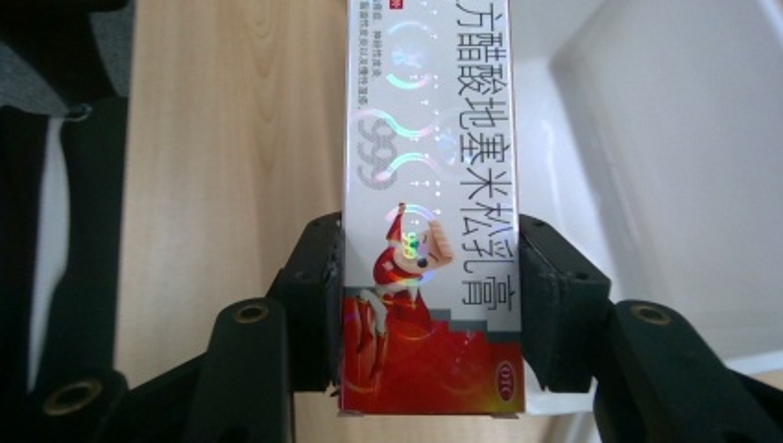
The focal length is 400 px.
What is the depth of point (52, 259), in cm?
31.0
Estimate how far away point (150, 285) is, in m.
0.255
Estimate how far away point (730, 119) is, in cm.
21.6
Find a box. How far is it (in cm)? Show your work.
Position in the image: (431, 299)
Endpoints: (346, 206), (516, 206)
Apparent span = 516 - 346 = 170 px
Physical span: about 4.0 cm
Distance = focal length * physical span / apparent span = 400 * 4.0 / 170 = 9.4 cm
